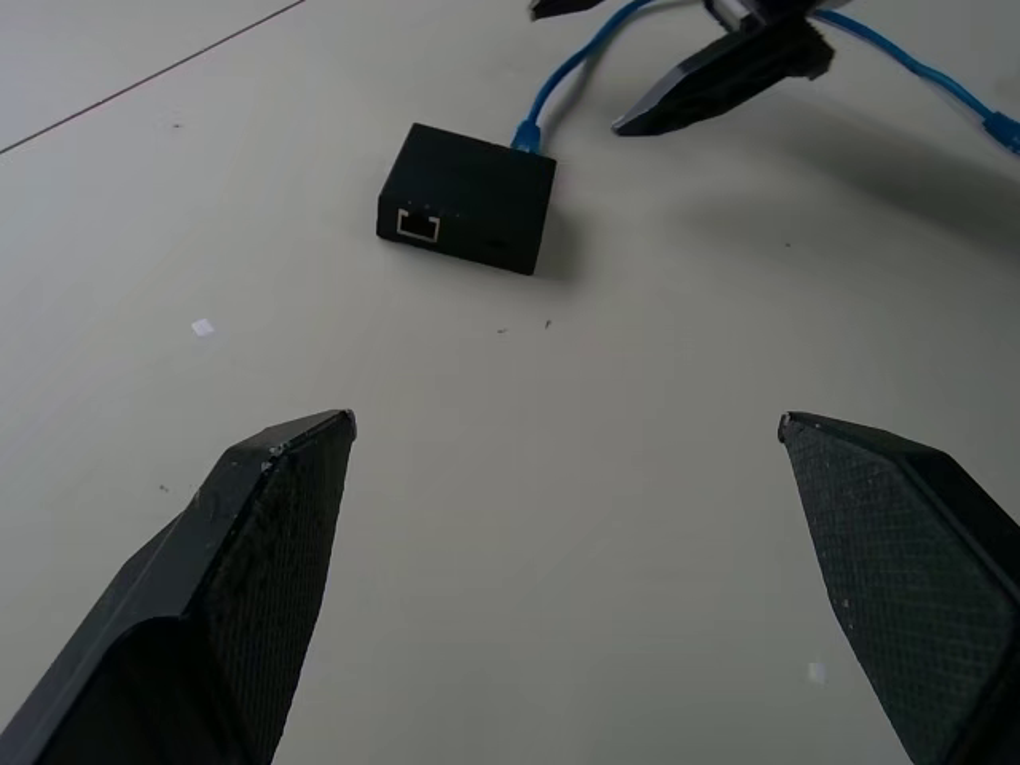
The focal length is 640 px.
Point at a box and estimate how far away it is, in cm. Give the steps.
Location: (470, 195)
Endpoints: (387, 177), (544, 218)
Span in the image = √((544 - 387)² + (218 - 177)²) = 162 px
Physical span ≈ 5.7 cm
Depth = focal length · physical span / span in the image = 640 · 5.7 / 162 = 22.5 cm
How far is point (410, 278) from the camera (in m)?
0.223
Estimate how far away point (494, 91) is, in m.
0.288
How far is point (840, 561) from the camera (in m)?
0.085
